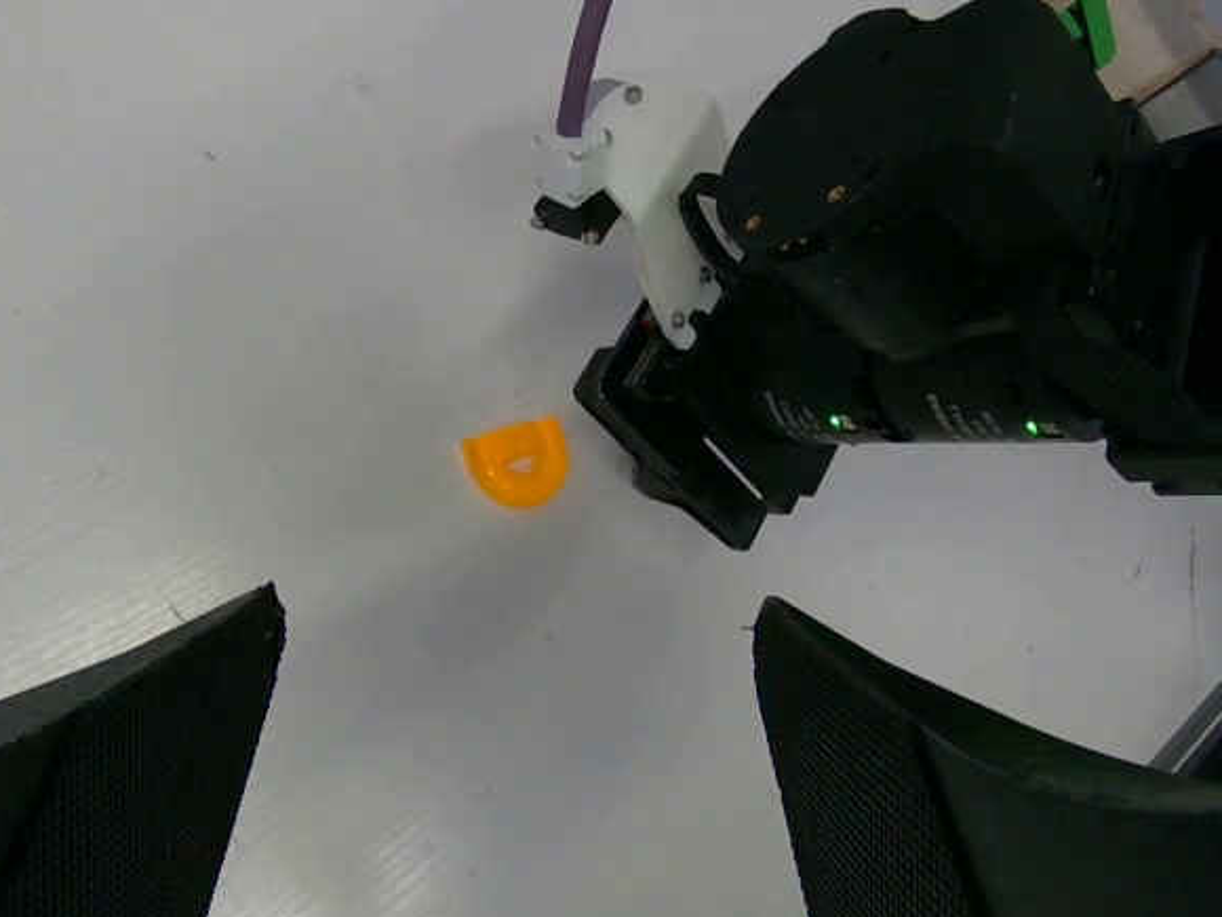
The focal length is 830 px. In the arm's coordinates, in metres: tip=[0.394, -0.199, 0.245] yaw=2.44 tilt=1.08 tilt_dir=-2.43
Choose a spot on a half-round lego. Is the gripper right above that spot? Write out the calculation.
Half-round lego: pixel (515, 462)
Going straight down, the gripper lands at: (392, 635)
Error right in the image ~ 0.054 m
Error up in the image ~ 0.081 m
Image right, in the arm's axes = (cos(yaw), sin(yaw)) = (cos(2.44), sin(2.44)) = (-0.764, 0.645)
Image up, in the arm's axes = (-sin(yaw), cos(yaw)) = (-0.645, -0.764)
Move = error right * image right + error up * image up = 0.054 * (-0.764, 0.645) + 0.081 * (-0.645, -0.764) = (-0.094, -0.027) m
New position = tip + move = (0.394, -0.199) + (-0.094, -0.027) = (0.300, -0.226) m
Distance to move = sqrt((-0.094)**2 + (-0.027)**2) = 0.098 m
Lined up (within 0.02 m)? 0.098 >= 0.02, so no
